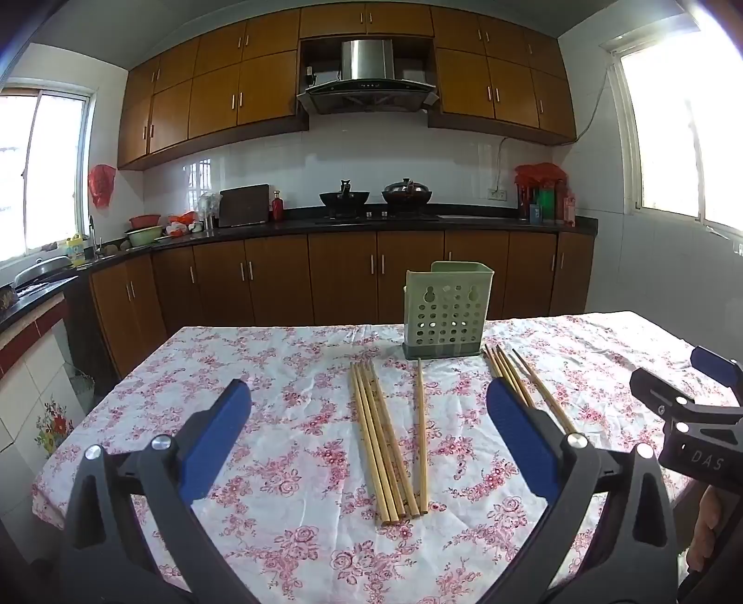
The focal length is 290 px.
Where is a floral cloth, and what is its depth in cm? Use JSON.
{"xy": [279, 418], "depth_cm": 30.9}
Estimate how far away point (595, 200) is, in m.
1.43
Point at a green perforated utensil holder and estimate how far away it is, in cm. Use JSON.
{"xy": [446, 312], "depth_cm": 41.6}
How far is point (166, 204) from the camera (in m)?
1.91
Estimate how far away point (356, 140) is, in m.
1.82
